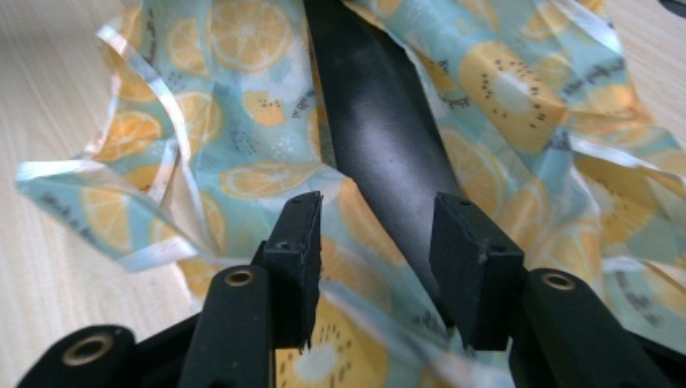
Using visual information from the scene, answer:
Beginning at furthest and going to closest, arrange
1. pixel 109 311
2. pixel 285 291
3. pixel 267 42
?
pixel 267 42, pixel 109 311, pixel 285 291

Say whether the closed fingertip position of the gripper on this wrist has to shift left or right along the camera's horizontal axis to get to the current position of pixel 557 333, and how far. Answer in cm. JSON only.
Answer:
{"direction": "right", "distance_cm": 2.5}

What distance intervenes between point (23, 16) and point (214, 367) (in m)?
0.38

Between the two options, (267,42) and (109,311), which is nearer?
(109,311)

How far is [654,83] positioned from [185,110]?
30.3 centimetres

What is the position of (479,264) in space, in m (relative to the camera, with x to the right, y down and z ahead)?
(0.028, 0.014, 0.072)

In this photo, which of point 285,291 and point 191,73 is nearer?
point 285,291

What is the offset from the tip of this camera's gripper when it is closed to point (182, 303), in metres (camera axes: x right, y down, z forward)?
(-0.093, 0.051, 0.071)

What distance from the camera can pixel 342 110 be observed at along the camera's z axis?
18.7 centimetres

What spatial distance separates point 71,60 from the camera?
0.26 meters

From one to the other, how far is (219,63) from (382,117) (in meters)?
0.11

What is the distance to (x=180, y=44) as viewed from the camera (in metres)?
0.21

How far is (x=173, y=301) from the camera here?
18.4cm

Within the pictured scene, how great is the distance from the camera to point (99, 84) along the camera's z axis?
252mm

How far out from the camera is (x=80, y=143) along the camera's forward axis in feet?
0.76

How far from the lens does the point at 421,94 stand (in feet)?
0.61

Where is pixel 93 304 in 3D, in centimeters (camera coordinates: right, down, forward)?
(-13.3, 5.9, 18.6)

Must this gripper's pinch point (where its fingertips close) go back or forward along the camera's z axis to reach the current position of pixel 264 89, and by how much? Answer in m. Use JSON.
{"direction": "forward", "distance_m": 0.092}

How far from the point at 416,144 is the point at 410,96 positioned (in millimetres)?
28

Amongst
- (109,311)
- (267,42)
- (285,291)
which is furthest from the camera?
(267,42)

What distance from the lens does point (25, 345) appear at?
179 millimetres

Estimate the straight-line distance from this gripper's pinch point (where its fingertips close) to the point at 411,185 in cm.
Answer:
6.2

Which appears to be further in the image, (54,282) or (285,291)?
(54,282)

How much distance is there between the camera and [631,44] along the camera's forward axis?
0.25 m

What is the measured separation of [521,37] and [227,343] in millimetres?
226

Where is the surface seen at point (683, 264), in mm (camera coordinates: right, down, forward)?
(169, 35, 174)
